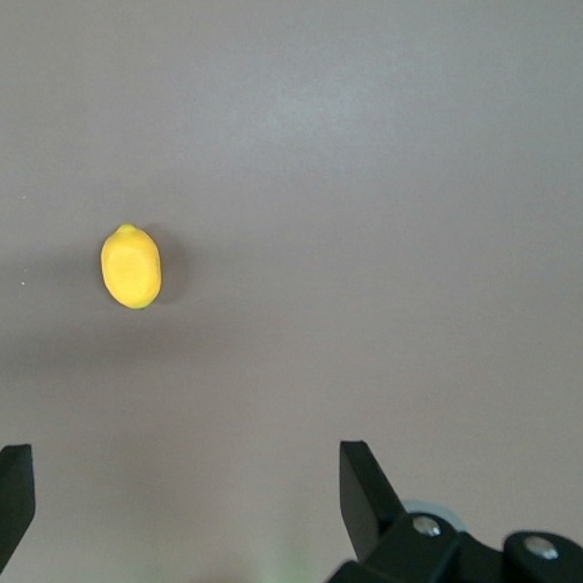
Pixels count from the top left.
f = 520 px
To reach the lemon, the hand has to go left.
In the camera picture, the jaws need to travel toward the lemon by going up.
Measured along the approach axis, the fingertips are short of the lemon by 15 inches.
